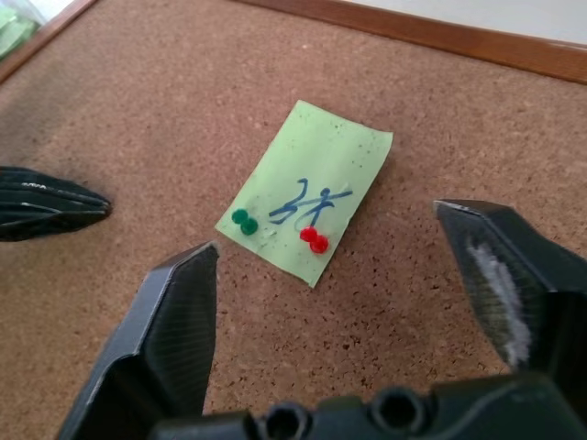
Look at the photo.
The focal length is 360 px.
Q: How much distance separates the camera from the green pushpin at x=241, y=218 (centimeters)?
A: 15.7 cm
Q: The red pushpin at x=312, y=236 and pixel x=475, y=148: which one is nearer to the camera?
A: the red pushpin at x=312, y=236
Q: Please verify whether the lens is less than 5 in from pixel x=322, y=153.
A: nope
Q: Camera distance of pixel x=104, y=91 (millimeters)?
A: 221 mm
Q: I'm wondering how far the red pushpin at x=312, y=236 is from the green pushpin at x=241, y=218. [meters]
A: 0.035 m
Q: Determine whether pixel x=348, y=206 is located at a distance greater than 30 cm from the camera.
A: nope
